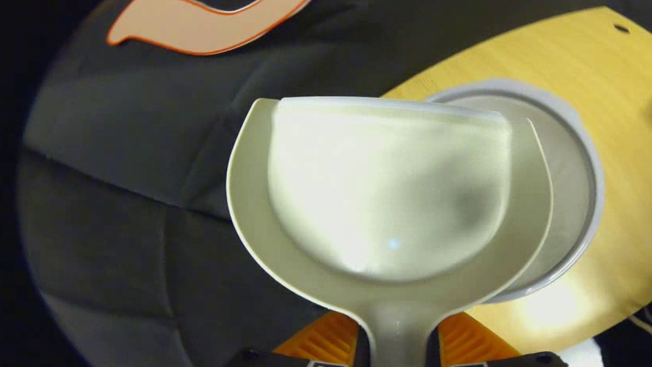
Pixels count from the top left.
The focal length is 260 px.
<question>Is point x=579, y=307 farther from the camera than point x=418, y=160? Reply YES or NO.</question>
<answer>YES</answer>
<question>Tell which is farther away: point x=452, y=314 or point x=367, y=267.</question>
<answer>point x=367, y=267</answer>
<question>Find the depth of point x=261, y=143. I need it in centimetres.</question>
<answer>17.4 centimetres</answer>
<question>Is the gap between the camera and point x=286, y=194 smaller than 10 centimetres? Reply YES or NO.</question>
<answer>NO</answer>
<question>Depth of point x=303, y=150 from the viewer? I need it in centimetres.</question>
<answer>17.4 centimetres</answer>
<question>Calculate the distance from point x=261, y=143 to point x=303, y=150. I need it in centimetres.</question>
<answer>3.1 centimetres</answer>
